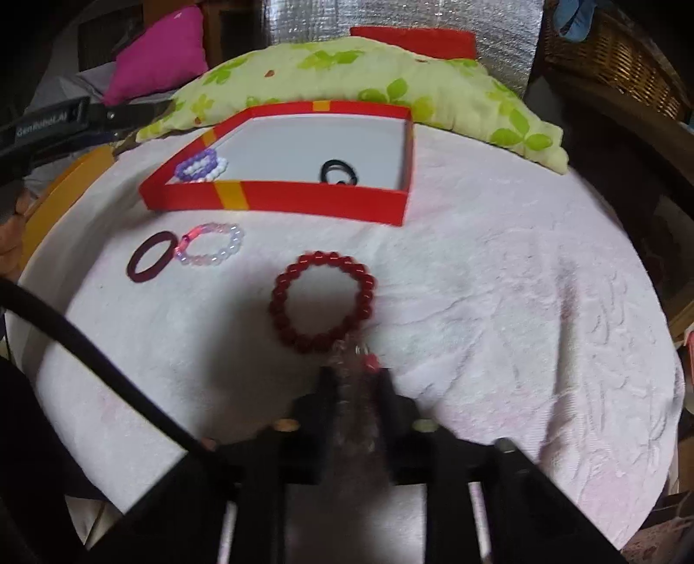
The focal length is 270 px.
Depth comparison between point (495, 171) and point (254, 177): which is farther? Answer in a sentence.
Given point (495, 171) and point (254, 177), the farther one from the lens is point (495, 171).

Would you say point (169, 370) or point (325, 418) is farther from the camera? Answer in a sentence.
Between point (169, 370) and point (325, 418), the object deeper in the scene is point (169, 370).

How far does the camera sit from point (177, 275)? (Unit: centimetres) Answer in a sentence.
The range from the camera to point (177, 275) is 16.3 cm.

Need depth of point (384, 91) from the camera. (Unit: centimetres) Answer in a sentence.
The estimated depth of point (384, 91) from the camera is 30.7 cm.

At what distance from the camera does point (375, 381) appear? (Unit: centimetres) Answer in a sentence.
Point (375, 381) has a depth from the camera of 11.4 cm.

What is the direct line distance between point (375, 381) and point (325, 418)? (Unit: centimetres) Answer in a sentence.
The direct distance between point (375, 381) and point (325, 418) works out to 3.3 cm.

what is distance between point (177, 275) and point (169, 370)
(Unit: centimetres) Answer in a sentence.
Measured in 3D, the distance from point (177, 275) to point (169, 370) is 7.3 cm.

